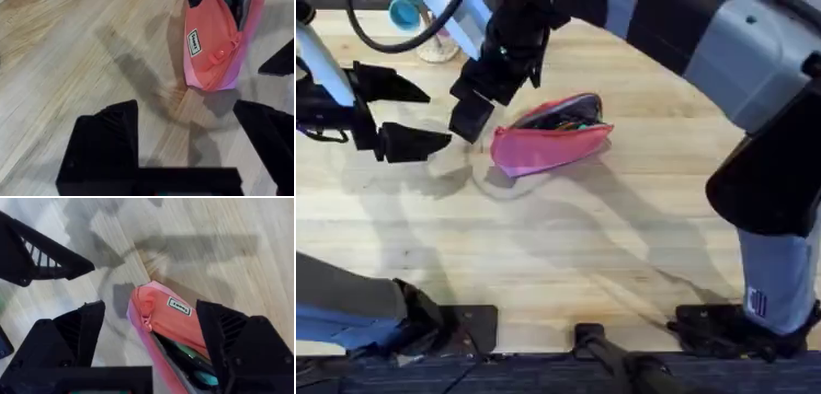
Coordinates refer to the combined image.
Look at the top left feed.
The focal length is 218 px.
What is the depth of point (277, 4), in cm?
41.7
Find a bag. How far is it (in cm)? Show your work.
Location: (214, 48)
Edges: (184, 34), (250, 35)
Apparent size = sqrt((250 - 184)**2 + (35 - 34)**2) = 66 px
Actual size ~ 9.1 cm
Distance from the camera = focal length * actual size / apparent size = 218 * 9.1 / 66 = 30.1 cm
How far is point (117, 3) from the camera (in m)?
0.371
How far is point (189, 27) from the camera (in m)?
0.326
